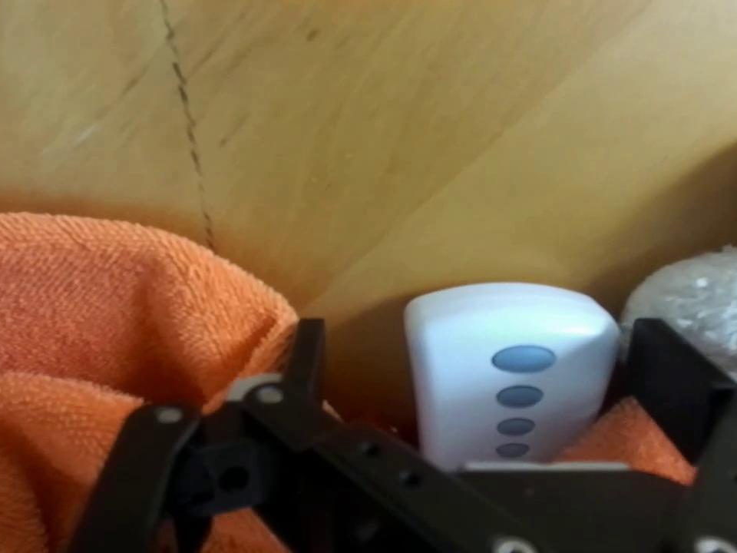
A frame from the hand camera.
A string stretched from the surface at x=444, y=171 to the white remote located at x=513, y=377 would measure 6.1 cm.
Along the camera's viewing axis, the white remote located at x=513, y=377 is 15.9 cm out.
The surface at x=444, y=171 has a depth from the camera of 15.9 cm.
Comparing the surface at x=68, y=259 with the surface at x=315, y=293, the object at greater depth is the surface at x=315, y=293.
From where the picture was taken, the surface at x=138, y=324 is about 16.0 cm away.
